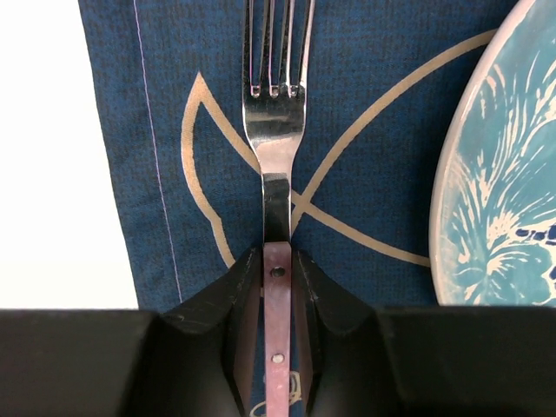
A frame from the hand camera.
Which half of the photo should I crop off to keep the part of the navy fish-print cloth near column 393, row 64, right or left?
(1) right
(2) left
(2) left
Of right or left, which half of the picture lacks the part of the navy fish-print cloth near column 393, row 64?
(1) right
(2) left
(2) left
